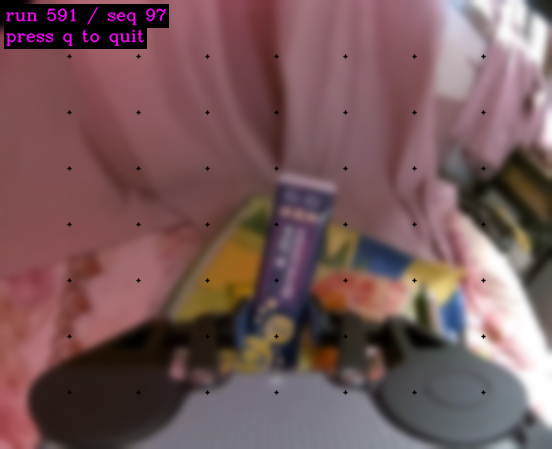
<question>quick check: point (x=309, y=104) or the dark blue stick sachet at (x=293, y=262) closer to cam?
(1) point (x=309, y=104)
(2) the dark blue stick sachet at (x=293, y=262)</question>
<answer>(2)</answer>
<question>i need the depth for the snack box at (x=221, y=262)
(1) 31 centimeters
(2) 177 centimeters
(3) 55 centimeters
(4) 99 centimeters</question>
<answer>(1)</answer>
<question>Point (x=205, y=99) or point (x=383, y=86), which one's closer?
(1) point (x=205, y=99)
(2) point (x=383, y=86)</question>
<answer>(1)</answer>
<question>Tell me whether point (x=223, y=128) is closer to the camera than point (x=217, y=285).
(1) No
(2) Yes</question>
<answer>(1)</answer>
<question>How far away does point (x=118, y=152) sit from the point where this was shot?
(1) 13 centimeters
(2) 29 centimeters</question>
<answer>(2)</answer>
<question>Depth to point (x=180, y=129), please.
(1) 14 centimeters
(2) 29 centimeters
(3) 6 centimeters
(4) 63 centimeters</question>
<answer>(2)</answer>
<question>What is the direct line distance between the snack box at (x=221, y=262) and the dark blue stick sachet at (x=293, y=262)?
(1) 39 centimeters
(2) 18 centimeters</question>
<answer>(2)</answer>
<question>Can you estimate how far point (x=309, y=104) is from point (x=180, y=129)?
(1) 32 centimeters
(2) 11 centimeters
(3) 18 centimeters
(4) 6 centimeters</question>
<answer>(3)</answer>
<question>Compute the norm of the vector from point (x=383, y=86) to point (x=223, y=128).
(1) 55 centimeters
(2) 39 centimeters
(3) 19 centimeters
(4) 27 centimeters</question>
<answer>(4)</answer>
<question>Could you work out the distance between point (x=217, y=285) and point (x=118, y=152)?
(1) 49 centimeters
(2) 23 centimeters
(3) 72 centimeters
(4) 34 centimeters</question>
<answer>(2)</answer>
